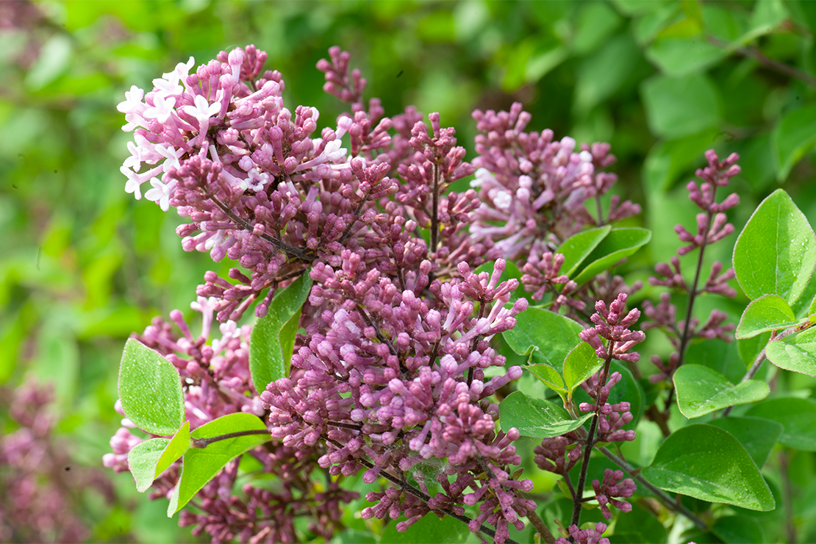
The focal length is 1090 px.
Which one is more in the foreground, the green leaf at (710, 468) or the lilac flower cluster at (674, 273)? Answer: green leaf
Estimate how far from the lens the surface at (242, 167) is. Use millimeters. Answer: 259
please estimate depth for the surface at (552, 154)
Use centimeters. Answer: 31.4
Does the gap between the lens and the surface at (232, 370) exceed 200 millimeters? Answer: Yes.
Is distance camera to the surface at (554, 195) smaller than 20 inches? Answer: Yes.
